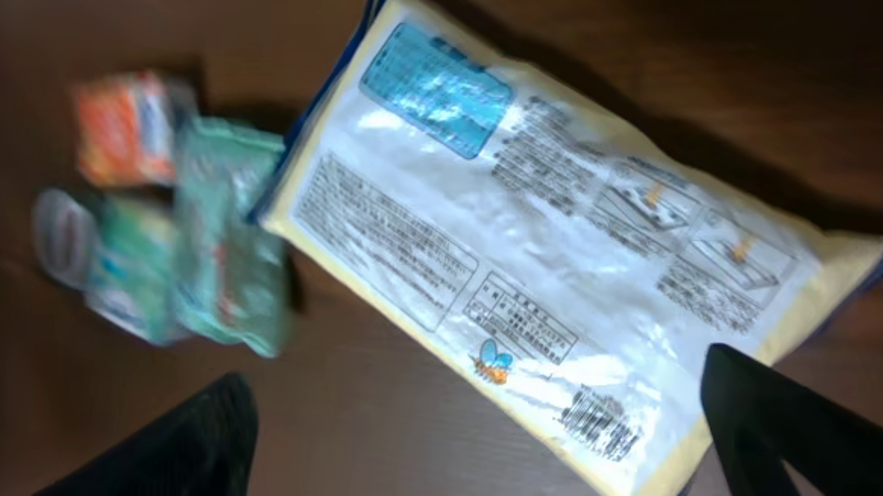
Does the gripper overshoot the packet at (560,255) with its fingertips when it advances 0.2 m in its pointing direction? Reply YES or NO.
YES
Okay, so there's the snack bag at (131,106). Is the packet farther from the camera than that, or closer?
closer
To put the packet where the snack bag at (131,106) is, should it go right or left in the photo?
left
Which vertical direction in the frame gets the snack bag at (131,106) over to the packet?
down
